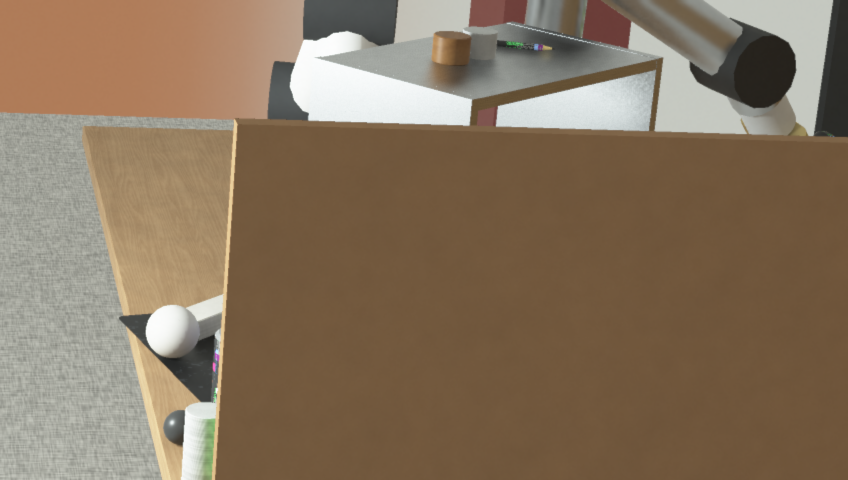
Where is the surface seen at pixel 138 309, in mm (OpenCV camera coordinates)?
(-381, 93, 2910)

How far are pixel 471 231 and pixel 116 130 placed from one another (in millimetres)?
1942

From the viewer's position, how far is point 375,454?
6.482 feet

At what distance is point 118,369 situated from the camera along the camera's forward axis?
4932 millimetres

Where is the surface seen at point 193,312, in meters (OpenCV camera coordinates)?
(-0.299, 0.094, 2.830)

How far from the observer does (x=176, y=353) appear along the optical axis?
8.933 ft

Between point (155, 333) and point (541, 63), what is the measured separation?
0.62 meters

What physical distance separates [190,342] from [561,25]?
64.7 centimetres

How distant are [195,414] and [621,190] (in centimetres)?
63.0

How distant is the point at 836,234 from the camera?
2005 millimetres

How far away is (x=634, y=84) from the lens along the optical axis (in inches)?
100.94

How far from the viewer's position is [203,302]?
2871 millimetres

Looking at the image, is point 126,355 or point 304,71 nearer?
point 304,71

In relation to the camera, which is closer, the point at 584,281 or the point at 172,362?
the point at 584,281

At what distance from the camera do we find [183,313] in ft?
8.94

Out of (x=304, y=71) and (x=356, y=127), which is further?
(x=304, y=71)

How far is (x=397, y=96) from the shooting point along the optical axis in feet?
7.62

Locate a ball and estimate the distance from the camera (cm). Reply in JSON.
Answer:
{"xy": [172, 331], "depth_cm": 270.9}
